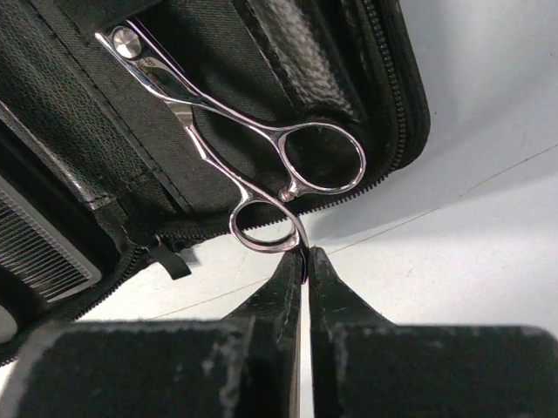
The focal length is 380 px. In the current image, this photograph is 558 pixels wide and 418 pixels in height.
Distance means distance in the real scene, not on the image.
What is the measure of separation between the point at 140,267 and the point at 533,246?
16.7cm

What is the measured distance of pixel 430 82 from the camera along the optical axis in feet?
0.388

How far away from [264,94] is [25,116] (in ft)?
0.242

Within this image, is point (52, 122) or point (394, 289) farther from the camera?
point (394, 289)

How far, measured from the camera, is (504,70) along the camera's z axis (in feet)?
0.377

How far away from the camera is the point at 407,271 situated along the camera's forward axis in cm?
16.6

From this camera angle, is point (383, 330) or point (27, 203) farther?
point (27, 203)

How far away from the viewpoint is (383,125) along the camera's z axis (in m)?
0.114

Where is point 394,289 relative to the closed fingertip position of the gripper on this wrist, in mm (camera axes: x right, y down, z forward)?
(43, 20, 23)

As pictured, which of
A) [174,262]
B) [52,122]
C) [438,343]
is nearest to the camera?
[438,343]

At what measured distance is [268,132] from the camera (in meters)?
0.119

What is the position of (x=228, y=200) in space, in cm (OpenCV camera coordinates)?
(-1.8, -0.3, 13.8)

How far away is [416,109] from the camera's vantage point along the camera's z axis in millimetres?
110

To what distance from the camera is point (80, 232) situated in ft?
0.462

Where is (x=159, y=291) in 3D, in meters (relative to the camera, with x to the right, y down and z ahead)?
(-0.055, 0.038, 0.178)

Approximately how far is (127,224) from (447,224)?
125 millimetres

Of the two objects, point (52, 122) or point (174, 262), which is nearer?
point (52, 122)

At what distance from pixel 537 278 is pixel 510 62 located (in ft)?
0.349

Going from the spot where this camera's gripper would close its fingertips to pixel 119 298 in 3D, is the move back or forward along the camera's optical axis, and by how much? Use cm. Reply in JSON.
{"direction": "forward", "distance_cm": 3.2}

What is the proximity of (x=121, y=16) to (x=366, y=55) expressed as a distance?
0.067m

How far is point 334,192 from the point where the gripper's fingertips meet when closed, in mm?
32

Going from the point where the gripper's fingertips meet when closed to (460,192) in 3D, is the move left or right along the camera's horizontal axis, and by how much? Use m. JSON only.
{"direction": "right", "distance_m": 0.060}

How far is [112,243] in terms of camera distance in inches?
5.72

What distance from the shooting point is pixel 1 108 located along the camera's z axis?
119mm

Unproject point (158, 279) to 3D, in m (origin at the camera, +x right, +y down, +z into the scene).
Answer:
(-0.054, 0.032, 0.173)

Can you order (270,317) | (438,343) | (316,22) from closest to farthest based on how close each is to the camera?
(438,343)
(270,317)
(316,22)

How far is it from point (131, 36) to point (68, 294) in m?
0.100
